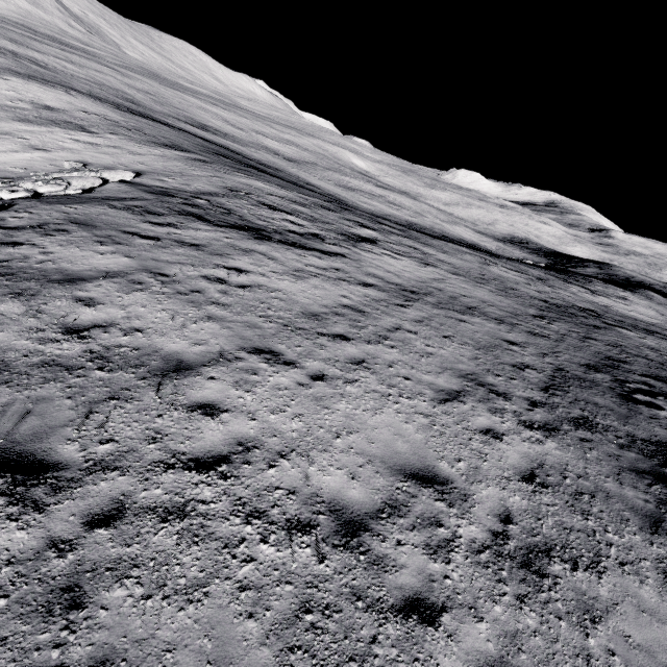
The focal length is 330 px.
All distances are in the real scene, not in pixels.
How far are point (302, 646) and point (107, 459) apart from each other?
3309 mm

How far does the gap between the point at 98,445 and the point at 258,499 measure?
2.35 m

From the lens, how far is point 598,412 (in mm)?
9266

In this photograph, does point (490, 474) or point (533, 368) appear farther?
point (533, 368)

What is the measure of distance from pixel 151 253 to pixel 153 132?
27.2m

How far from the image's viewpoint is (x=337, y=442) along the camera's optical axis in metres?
5.80

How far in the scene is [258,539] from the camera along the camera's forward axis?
4.21 m

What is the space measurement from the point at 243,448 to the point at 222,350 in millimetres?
2465

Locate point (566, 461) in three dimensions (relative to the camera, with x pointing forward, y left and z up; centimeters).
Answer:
(708, -495, -271)

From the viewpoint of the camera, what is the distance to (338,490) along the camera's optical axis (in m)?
5.07

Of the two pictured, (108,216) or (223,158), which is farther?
(223,158)

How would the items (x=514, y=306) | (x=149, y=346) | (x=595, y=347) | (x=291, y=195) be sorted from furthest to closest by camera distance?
(x=291, y=195) → (x=514, y=306) → (x=595, y=347) → (x=149, y=346)

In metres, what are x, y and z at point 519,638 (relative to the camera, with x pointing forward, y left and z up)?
(4.07, -2.27, -3.72)

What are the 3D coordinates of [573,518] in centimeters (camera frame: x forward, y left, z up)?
(583, -420, -323)

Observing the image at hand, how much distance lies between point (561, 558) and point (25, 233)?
47.8 ft

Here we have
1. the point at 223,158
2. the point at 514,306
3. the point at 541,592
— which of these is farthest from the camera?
the point at 223,158

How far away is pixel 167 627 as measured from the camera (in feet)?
10.9

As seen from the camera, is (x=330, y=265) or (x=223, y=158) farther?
(x=223, y=158)

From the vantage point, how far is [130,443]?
15.6ft

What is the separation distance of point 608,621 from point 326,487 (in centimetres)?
417

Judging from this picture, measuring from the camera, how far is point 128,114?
114 ft

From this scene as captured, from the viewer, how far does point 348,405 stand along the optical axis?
21.8 feet

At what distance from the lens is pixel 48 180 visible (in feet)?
43.0
